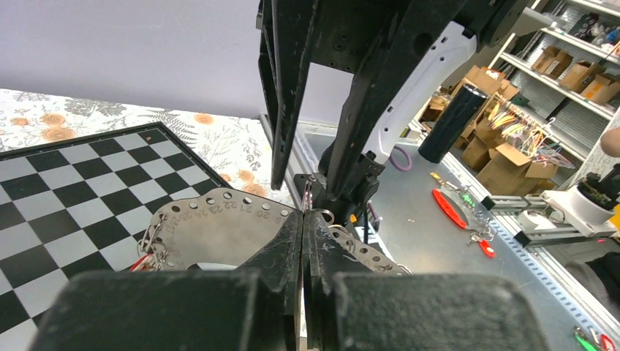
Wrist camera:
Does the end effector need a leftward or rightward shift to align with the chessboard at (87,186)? left
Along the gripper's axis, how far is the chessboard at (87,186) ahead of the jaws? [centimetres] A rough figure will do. 16 centimetres
